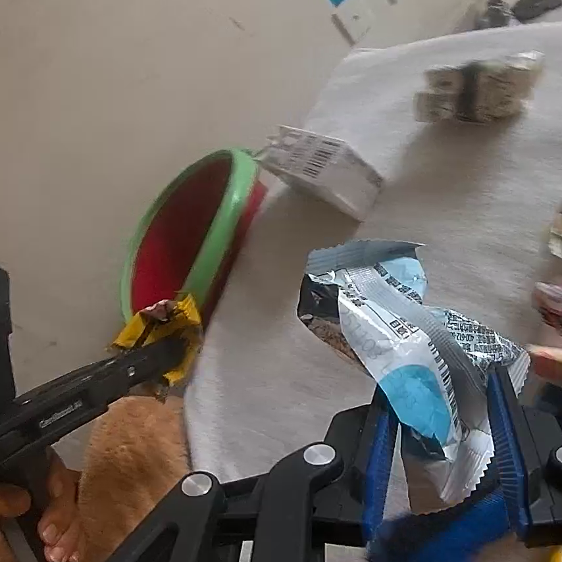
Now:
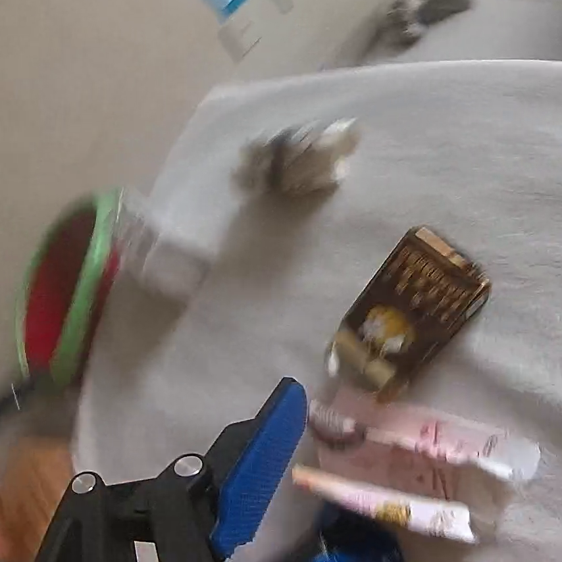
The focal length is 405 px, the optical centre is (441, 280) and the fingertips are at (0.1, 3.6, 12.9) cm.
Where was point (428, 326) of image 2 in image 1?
out of view
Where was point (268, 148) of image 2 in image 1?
[458, 71]
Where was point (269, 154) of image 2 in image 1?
[459, 77]
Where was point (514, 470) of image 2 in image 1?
out of view
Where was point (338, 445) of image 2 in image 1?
out of view
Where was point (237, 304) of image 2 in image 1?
[423, 217]
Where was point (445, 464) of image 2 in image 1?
out of view
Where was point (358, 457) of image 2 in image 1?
out of view
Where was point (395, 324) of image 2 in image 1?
out of view
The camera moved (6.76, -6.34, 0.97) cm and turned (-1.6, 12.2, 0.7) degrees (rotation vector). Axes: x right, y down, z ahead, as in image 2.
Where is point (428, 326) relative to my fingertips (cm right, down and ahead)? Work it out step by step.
In image 1: out of view, so can't triangulate
Estimated depth ≈ 18.6 cm
Right of the camera = (x − centre x) × depth / focal length = (428 − 441) × 18.6 / 405 = -0.6 cm
Down from the camera = (y − centre y) × depth / focal length = (326 − 280) × 18.6 / 405 = 2.1 cm
Offset = (right, down, depth) − fingertips = (-0.6, 2.1, 18.6) − (0.1, 3.6, 12.9) = (-0.7, -1.5, 5.7) cm
Would closing now pinch that exact spot? no
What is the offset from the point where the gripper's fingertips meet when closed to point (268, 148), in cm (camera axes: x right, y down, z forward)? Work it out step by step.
In image 1: (458, 71)
Lens distortion: too large to triangulate
Estimated depth ≈ 23.4 cm
Right of the camera ≈ -11.1 cm
Down from the camera ≈ -8.5 cm
Offset = (right, down, depth) − fingertips = (-11.1, -8.5, 23.4) − (0.1, 3.6, 12.9) = (-11.2, -12.1, 10.5) cm
Would closing now pinch that exact spot? no
